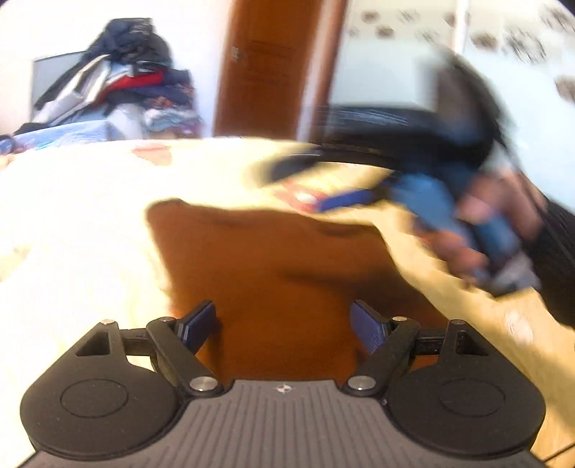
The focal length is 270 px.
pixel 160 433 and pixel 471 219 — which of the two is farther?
pixel 471 219

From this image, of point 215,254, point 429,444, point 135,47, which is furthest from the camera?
point 135,47

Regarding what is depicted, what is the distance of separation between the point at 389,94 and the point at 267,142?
784mm

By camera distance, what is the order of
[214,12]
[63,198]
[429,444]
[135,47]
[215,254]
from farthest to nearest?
[214,12] > [135,47] > [63,198] > [215,254] > [429,444]

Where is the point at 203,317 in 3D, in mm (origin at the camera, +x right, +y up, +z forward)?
(-36, -36, 116)

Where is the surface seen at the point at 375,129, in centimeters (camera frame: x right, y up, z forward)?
(5.1, 6.0, 13.3)

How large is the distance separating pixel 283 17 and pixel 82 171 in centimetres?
253.9

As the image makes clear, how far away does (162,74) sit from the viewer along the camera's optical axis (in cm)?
152.5

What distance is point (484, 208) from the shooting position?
14.2 cm

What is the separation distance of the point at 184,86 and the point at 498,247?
2.275m

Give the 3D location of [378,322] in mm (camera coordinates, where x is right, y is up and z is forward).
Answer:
(40, -34, 103)

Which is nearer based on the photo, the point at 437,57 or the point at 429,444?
the point at 429,444

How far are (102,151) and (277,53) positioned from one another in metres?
2.315

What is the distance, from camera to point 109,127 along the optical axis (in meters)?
0.730

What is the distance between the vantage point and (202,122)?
2.172 m

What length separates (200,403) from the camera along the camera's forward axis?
5.2cm

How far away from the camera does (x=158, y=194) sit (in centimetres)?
36.3

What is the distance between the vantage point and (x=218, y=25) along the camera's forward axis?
1767 mm

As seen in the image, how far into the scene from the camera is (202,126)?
2.169 meters

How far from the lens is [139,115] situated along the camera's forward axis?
62.00 inches

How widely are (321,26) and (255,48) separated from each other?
0.713 metres

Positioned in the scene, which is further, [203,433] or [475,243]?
[475,243]

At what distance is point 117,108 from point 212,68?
38.78 inches
